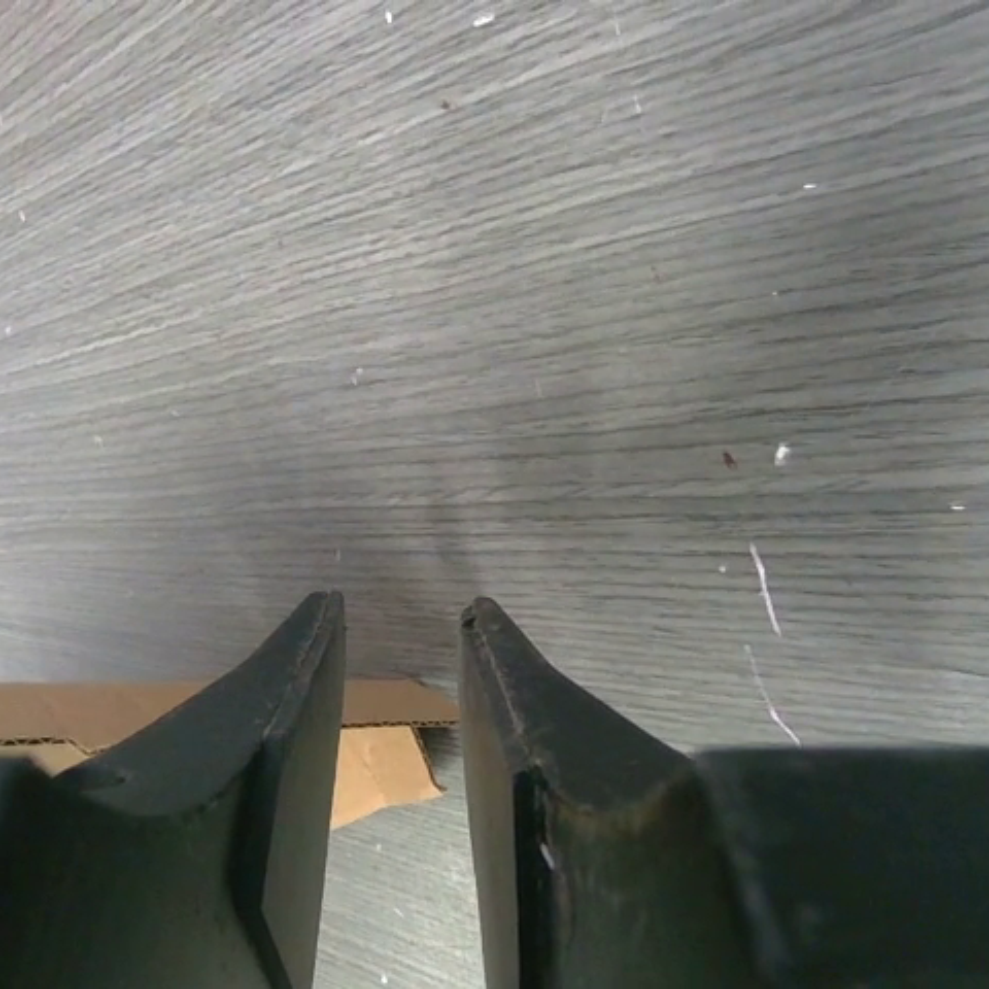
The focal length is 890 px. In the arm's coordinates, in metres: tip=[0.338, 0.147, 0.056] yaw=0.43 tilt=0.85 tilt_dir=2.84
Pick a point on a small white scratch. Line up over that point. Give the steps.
Small white scratch: at (748, 544)
Spot straight below the gripper: (542, 536)
Error right in the picture ≈ 0.041 m
Error up in the picture ≈ 0.009 m
Picture right, in the arm's axes = (cos(yaw), sin(yaw)) = (cos(0.43), sin(0.43)) = (0.909, 0.417)
Picture up, in the arm's axes = (-sin(yaw), cos(yaw)) = (-0.417, 0.909)
Move = error right · picture right + error up · picture up = 0.041 · (0.909, 0.417) + 0.009 · (-0.417, 0.909) = (0.034, 0.025) m
New position = tip + move = (0.338, 0.147) + (0.034, 0.025) = (0.372, 0.172) m
Length of the move = √(0.034² + 0.025²) = 0.042 m
Lined up before moving (within 0.02 m)? 0.042 ≥ 0.02, so no
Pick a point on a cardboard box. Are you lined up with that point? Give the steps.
Cardboard box: at (50, 722)
Spot straight below the gripper: (542, 536)
Error right in the picture ≈ -0.051 m
Error up in the picture ≈ -0.025 m
Picture right, in the arm's axes = (cos(yaw), sin(yaw)) = (cos(0.43), sin(0.43)) = (0.909, 0.417)
Picture up, in the arm's axes = (-sin(yaw), cos(yaw)) = (-0.417, 0.909)
Move = error right · picture right + error up · picture up = -0.051 · (0.909, 0.417) + (-0.025) · (-0.417, 0.909) = (-0.036, -0.044) m
New position = tip + move = (0.338, 0.147) + (-0.036, -0.044) = (0.302, 0.103) m
Length of the move = √((-0.036)² + (-0.044)²) = 0.057 m
Lined up (within 0.02 m)? 0.057 ≥ 0.02, so no
